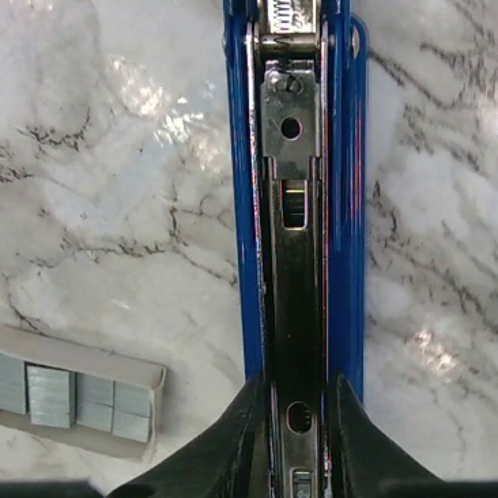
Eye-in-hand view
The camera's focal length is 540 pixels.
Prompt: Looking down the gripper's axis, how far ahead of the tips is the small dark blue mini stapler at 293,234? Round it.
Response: About 1 centimetre, forward only.

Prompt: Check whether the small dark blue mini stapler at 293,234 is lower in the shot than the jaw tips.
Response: No.

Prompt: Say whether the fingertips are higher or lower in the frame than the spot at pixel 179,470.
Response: In the frame, the fingertips appear higher than the spot at pixel 179,470.

